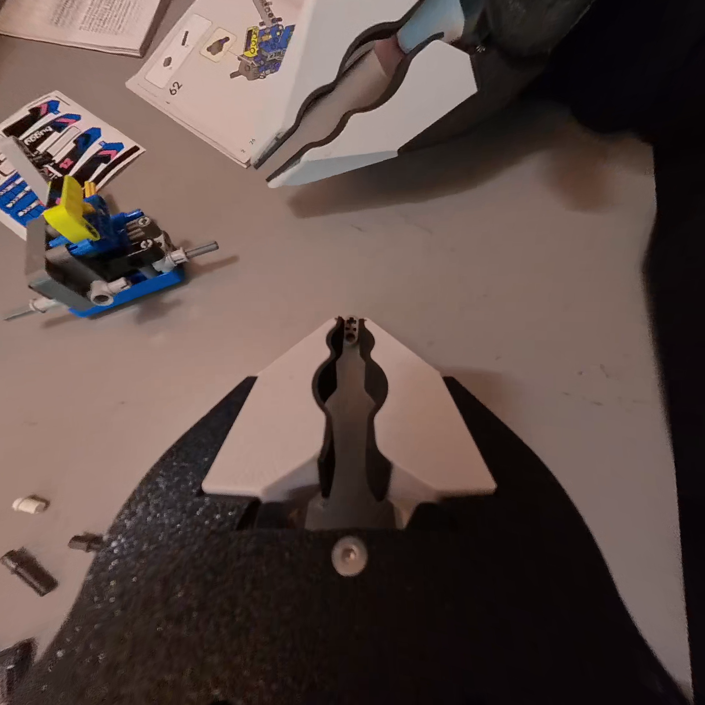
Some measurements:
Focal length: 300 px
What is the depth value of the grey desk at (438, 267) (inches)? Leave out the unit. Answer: 6.6
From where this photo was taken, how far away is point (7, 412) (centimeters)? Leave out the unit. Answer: 14.2
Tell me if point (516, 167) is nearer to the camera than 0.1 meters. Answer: no
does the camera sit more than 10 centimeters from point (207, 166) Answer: yes
